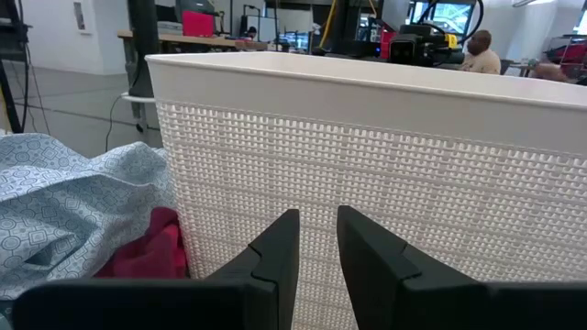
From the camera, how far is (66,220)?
0.620 feet

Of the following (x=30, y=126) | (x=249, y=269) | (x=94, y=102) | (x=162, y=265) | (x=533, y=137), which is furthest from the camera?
(x=94, y=102)

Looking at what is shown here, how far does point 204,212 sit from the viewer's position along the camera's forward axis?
0.689ft

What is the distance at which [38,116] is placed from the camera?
2.88m

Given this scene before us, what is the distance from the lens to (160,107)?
18.5cm

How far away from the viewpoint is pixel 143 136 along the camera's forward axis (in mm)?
2749

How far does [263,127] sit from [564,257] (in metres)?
0.19

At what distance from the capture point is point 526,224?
0.547 feet

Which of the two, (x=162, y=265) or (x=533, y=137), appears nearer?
(x=533, y=137)

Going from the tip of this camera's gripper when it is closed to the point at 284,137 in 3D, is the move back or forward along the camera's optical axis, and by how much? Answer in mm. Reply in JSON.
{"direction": "forward", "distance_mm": 65}

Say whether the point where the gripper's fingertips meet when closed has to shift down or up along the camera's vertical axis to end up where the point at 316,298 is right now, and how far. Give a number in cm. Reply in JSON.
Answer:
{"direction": "down", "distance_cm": 8.0}

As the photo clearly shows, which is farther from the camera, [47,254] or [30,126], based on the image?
[30,126]

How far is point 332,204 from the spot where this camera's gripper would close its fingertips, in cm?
7.8

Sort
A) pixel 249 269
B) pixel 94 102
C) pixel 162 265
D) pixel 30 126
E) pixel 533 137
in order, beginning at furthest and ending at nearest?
pixel 94 102
pixel 30 126
pixel 162 265
pixel 533 137
pixel 249 269

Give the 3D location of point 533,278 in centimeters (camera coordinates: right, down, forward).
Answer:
(14.5, 6.7, 18.0)

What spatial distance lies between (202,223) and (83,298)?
187mm

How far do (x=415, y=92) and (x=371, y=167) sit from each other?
4.7 cm

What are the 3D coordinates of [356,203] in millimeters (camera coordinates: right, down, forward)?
(37, 21, 183)

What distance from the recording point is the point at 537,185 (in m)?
0.16

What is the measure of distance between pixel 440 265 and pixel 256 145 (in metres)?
0.13

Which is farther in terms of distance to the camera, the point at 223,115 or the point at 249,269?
the point at 223,115

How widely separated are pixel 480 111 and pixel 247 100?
12.1 centimetres

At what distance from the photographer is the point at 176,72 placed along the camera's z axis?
0.17m

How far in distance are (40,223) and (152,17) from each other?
6.164ft

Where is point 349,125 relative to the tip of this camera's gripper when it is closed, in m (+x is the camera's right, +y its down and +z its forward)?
(0.019, -0.043, 0.053)

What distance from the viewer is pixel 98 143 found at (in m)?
2.49

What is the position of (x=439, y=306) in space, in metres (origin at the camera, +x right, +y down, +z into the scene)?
(0.023, 0.022, 0.047)
